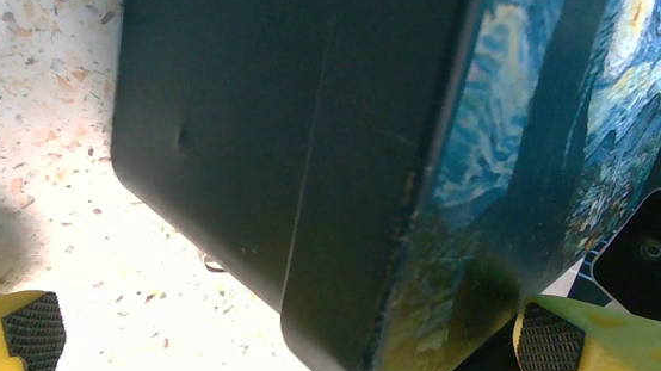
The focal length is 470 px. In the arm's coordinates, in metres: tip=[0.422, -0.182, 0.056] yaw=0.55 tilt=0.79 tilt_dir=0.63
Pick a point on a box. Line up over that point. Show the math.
Box: pixel (291, 99)
Where the gripper would land: (169, 229)
Error right in the image ≈ -0.009 m, ignoring height (the point only appears right of the landing spot because of the viewpoint)
Error up in the image ≈ 0.050 m
Image right, in the arm's axes = (cos(yaw), sin(yaw)) = (cos(0.55), sin(0.55)) = (0.853, 0.523)
Image up, in the arm's axes = (-sin(yaw), cos(yaw)) = (-0.523, 0.853)
Move = error right · image right + error up · image up = -0.009 · (0.853, 0.523) + 0.050 · (-0.523, 0.853) = (-0.034, 0.038) m
Goal = tip + move = (0.422, -0.182) + (-0.034, 0.038) = (0.388, -0.144) m
Length of the move = √((-0.034)² + 0.038²) = 0.051 m
Lined up before moving (within 0.02 m)? 0.051 ≥ 0.02, so no
